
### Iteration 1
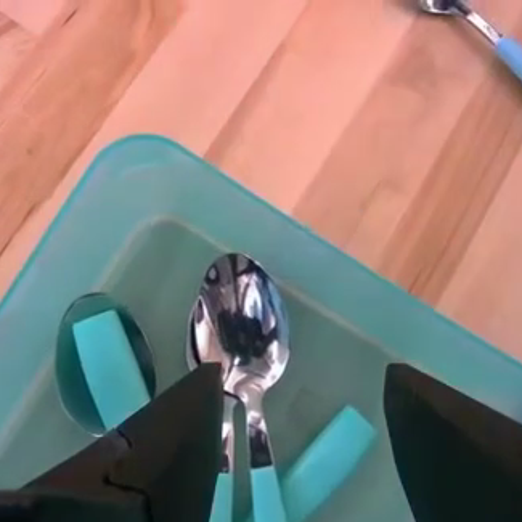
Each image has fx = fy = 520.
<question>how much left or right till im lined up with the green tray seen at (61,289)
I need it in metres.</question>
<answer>About 0.092 metres left, I think.</answer>

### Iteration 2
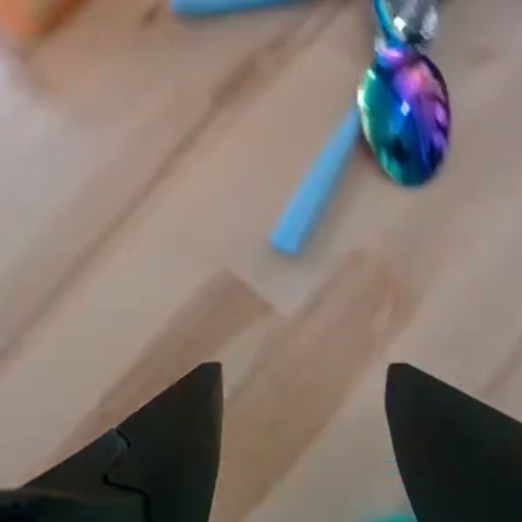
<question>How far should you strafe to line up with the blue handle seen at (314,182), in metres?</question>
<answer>Should be 0.017 metres right.</answer>
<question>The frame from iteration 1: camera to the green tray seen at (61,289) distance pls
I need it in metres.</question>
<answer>Maybe 0.216 metres.</answer>
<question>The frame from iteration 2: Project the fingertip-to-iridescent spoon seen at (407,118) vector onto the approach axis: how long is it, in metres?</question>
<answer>0.163 metres.</answer>
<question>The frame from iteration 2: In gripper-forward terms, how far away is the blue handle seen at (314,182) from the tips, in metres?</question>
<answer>Roughly 0.163 metres ahead of the tips.</answer>
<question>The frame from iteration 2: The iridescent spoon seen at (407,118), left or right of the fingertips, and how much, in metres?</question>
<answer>Best guess: 0.060 metres right.</answer>
